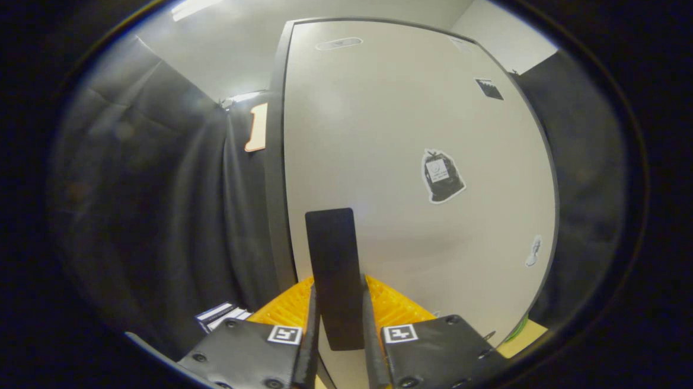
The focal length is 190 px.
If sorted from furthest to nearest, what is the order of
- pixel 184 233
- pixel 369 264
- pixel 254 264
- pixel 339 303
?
pixel 254 264 → pixel 184 233 → pixel 369 264 → pixel 339 303

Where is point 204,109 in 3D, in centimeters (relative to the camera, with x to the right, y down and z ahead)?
(-68.4, -47.9, 65.9)

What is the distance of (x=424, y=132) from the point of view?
0.499ft

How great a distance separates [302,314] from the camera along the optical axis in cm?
7.8

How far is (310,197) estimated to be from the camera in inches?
5.75

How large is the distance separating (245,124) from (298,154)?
3.053 feet

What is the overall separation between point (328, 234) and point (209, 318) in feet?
1.73

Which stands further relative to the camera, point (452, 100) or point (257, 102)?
point (257, 102)

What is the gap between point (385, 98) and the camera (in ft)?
0.51

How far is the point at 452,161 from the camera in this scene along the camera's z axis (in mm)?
149

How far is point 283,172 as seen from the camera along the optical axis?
0.486 ft

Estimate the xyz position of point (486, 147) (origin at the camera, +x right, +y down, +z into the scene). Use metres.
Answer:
(0.139, -0.054, 0.151)

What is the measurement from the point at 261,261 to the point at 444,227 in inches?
32.52

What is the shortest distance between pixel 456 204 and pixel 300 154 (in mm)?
137

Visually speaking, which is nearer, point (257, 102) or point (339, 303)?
point (339, 303)

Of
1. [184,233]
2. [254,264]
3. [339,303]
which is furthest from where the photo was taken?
[254,264]

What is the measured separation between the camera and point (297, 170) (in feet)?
0.49

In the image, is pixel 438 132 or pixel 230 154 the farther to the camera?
pixel 230 154

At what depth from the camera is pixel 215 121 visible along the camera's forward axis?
77.0cm

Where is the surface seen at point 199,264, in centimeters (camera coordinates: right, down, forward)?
(-59.0, 32.2, 56.2)

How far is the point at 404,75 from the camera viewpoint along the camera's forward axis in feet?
0.52

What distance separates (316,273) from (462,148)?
0.17m

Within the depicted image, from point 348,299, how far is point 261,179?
796mm
